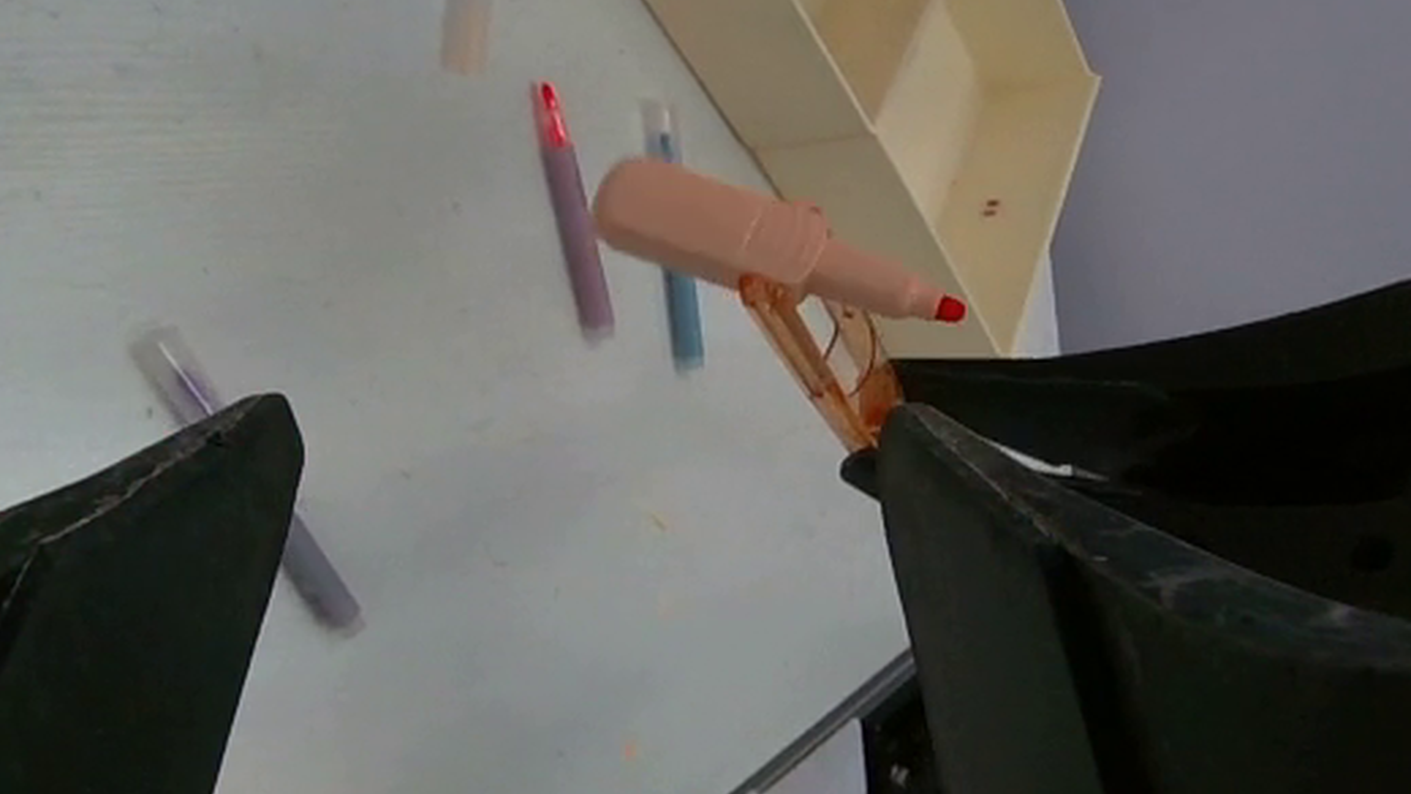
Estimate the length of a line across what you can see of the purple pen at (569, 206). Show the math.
Actual span ~ 10.5 cm
Endpoints: (540, 86), (602, 336)
Apparent span = sqrt((602 - 540)**2 + (336 - 86)**2) = 258 px
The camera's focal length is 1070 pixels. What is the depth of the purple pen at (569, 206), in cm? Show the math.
Depth = focal length * actual span / apparent span = 1070 * 10.5 / 258 = 43.5 cm
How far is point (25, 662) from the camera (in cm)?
8.4
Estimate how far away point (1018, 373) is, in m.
0.253
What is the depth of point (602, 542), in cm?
44.9
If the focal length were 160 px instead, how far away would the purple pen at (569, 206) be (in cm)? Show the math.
Depth = focal length * actual span / apparent span = 160 * 10.5 / 258 = 6.5 cm
